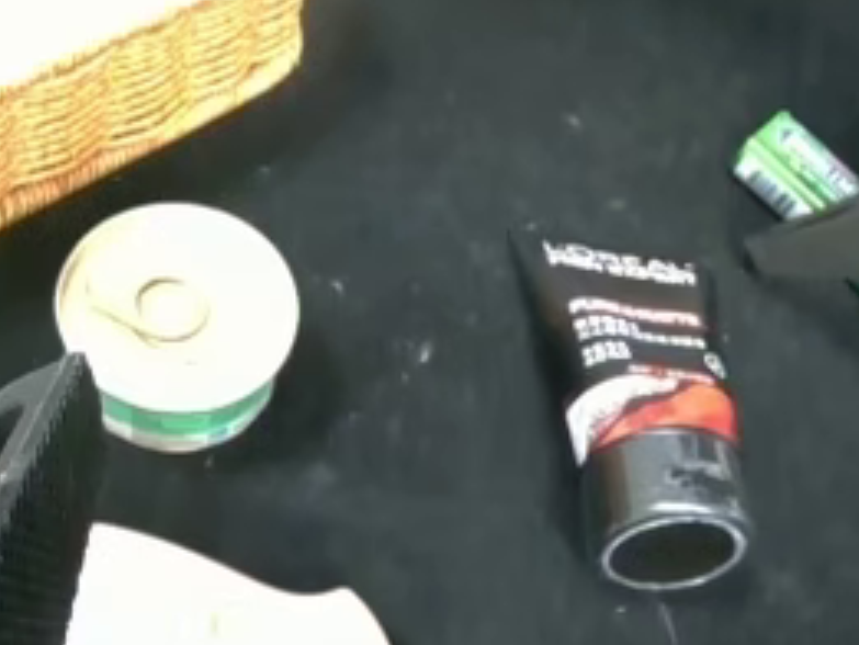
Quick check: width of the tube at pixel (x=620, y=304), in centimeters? 4.8
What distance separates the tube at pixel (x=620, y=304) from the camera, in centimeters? 34.2
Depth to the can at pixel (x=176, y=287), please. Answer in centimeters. 29.6
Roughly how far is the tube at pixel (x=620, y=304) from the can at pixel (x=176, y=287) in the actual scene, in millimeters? 141
